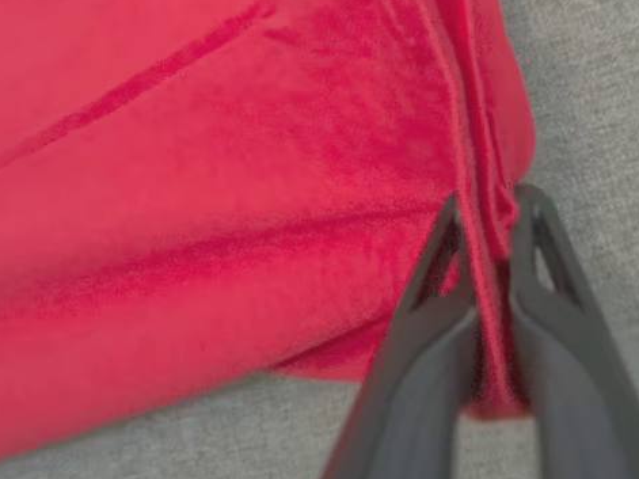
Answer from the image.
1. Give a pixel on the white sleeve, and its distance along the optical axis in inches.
I don't see a white sleeve.
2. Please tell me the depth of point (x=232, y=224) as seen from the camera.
5.9 inches
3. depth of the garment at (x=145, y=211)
6.1 inches
